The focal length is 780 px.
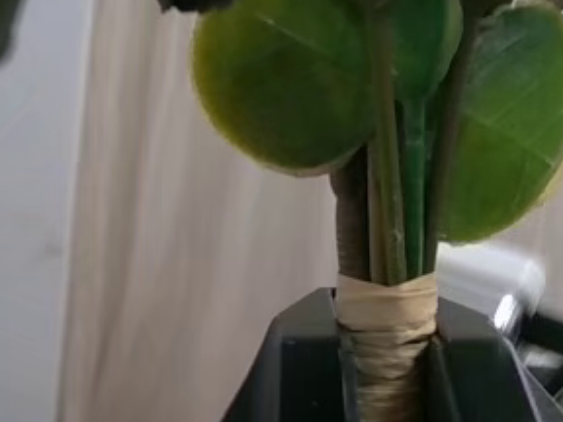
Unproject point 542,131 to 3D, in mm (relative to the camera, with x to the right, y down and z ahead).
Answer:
(29, -9, 86)

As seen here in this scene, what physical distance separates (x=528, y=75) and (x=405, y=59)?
1.6 centimetres

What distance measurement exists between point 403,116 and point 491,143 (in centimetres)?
1.2

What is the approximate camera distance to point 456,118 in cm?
8.1

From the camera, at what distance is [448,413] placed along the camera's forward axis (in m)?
0.070

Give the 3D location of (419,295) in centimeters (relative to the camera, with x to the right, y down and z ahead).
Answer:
(1.5, 0.9, 8.3)

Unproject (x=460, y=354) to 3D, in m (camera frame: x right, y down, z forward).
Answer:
(0.018, 0.015, 0.078)

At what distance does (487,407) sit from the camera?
0.070 m

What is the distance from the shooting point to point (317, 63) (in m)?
0.080

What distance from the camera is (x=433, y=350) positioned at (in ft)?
0.263

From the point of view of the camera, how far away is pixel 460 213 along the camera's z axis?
0.281ft

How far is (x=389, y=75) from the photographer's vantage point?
0.079 meters

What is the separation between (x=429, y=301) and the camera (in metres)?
0.084

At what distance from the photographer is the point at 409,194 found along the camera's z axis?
0.268 feet
